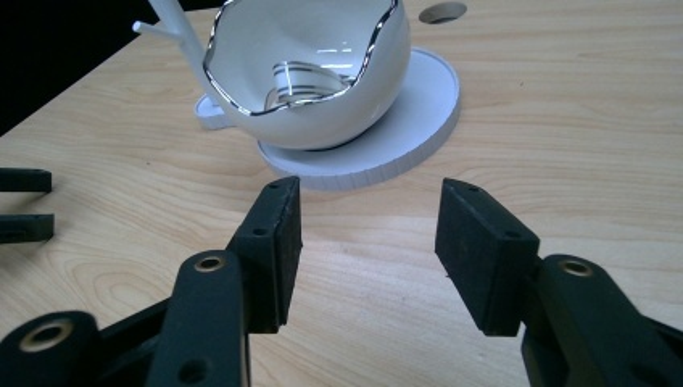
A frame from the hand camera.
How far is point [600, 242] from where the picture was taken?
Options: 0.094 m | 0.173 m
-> 0.173 m
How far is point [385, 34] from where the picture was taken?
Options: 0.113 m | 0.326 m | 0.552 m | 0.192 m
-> 0.192 m
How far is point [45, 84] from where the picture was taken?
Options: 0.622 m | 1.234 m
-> 0.622 m
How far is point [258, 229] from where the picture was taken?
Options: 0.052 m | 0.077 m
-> 0.077 m
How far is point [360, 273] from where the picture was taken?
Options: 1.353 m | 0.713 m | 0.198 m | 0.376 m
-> 0.198 m
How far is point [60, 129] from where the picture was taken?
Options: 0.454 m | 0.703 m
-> 0.454 m
